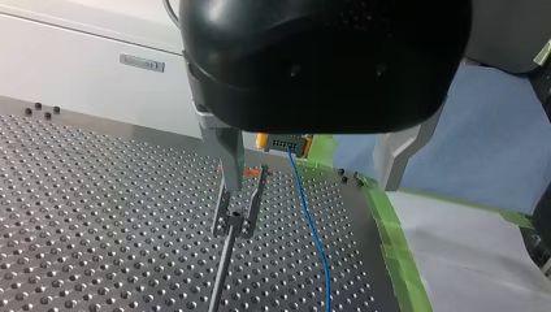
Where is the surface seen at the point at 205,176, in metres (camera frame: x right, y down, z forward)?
(-0.110, 0.012, 0.587)

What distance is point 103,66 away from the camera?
1.076 m

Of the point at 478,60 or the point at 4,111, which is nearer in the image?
the point at 4,111

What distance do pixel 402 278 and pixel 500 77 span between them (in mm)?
839

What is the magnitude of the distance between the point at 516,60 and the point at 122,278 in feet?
3.651

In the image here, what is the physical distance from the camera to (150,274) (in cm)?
39.0

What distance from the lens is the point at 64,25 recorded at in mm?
1033

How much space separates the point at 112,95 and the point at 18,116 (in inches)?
20.58

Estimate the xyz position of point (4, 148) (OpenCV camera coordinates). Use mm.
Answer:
(-363, -26, 521)

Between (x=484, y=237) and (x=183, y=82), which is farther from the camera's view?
(x=183, y=82)

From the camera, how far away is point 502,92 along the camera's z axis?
3.418 feet

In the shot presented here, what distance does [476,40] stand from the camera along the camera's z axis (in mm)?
1150

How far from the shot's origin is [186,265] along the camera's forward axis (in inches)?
16.27

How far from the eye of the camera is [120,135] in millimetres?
633

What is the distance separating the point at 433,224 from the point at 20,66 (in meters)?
1.098

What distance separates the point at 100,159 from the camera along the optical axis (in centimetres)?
55.7

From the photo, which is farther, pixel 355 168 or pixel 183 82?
pixel 183 82

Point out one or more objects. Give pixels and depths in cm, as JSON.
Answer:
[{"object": "small plate", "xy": [142, 63], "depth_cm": 107.6}, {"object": "clip", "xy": [235, 217], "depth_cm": 29.6}]
